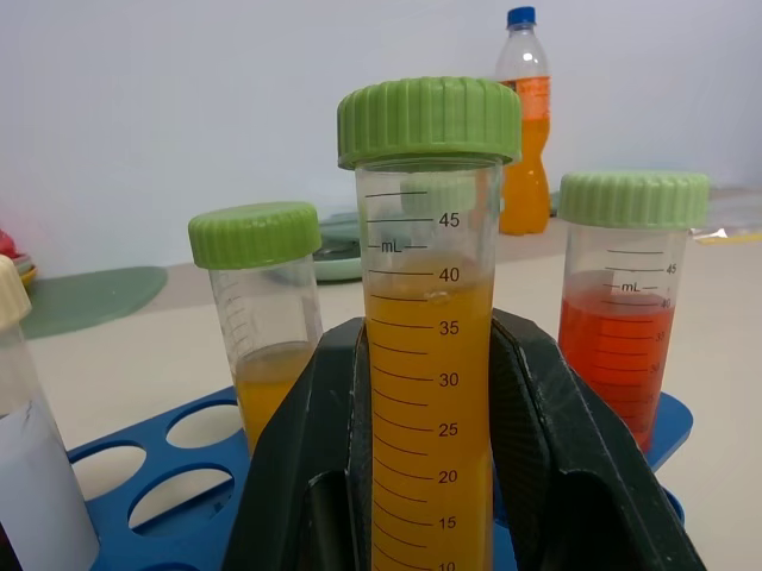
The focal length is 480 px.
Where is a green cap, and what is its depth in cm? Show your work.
Position in the image: (270, 232)
Edges: (192, 246), (317, 225)
Apparent size = √((317 − 192)² + (246 − 225)²) = 127 px
True size ≈ 3.2 cm
Depth = focal length × true size ÷ apparent size = 480 × 3.2 ÷ 127 = 12.1 cm
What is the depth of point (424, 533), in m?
0.093
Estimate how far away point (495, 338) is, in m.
0.085
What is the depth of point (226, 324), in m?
0.127
